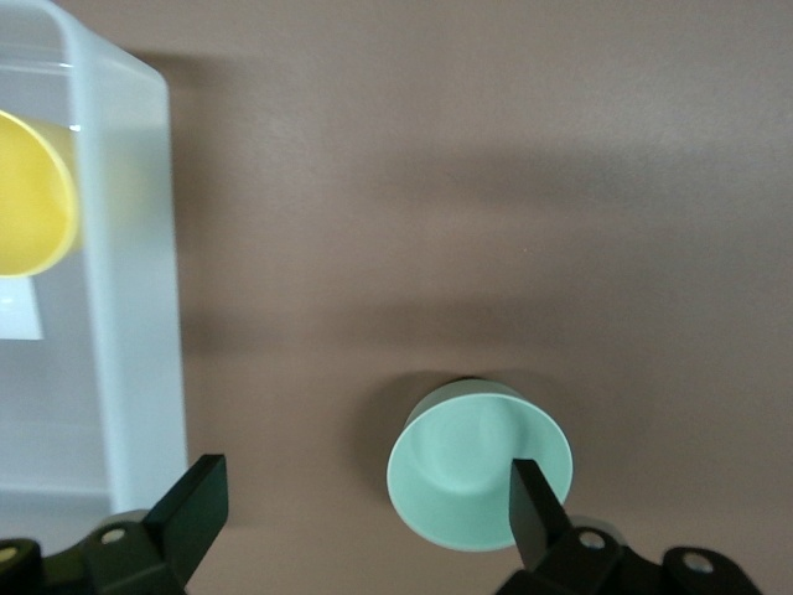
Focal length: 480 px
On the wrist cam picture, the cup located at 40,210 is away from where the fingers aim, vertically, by 106 millimeters up.
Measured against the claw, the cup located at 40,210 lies left.
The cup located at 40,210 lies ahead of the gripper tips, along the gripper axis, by 124 millimeters.
